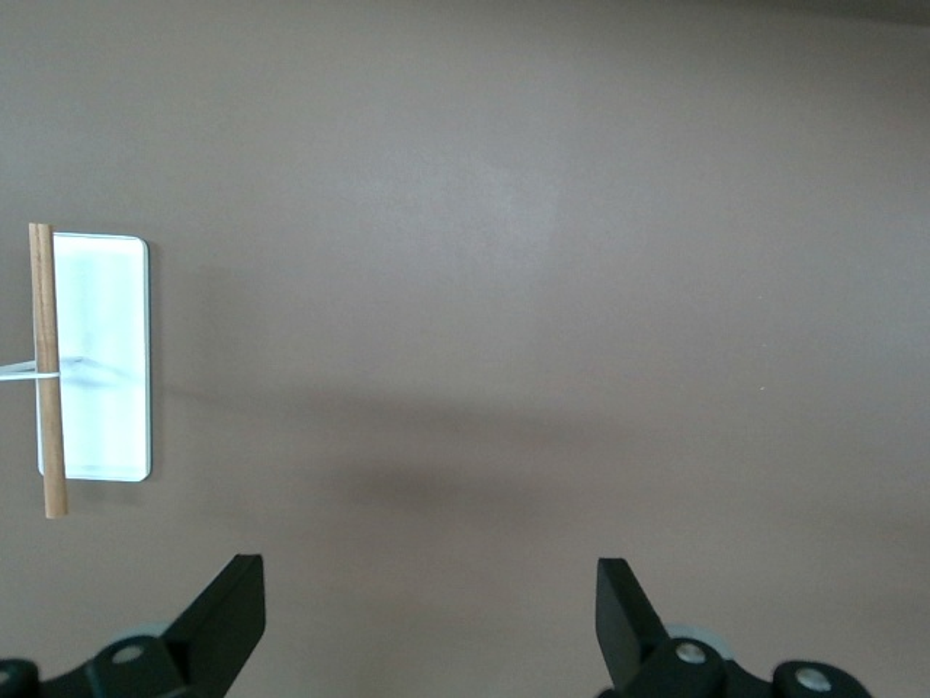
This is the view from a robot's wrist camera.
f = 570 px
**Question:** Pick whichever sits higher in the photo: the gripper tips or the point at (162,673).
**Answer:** the gripper tips

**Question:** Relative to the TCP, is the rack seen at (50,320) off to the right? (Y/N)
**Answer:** N

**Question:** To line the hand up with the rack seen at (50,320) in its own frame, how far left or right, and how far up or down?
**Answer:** 12.6 inches left; 2.6 inches up

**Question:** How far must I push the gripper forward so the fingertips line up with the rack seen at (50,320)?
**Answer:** 11.1 inches

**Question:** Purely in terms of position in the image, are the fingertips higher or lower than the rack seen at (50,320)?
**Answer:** lower

